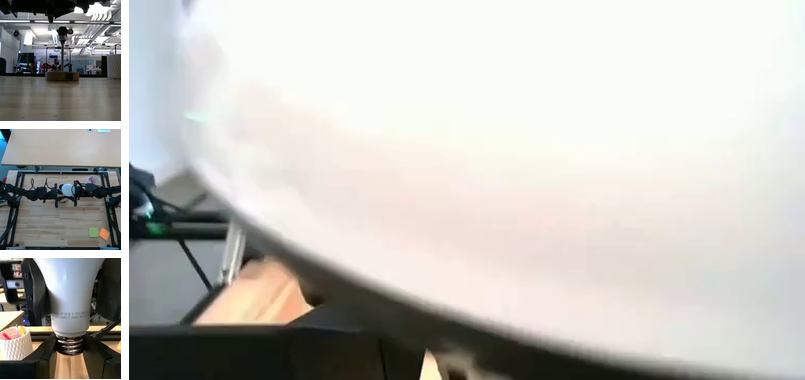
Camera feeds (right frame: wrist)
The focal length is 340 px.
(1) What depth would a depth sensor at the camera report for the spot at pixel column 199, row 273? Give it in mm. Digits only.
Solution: 536
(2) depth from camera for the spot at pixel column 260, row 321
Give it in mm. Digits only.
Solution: 454
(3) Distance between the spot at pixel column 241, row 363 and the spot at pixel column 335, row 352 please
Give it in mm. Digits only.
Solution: 12
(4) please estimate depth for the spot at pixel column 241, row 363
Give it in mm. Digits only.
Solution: 36
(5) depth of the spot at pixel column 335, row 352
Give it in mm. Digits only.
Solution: 45
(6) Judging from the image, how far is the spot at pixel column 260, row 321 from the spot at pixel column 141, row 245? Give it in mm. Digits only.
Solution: 341
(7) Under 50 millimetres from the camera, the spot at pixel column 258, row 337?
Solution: yes
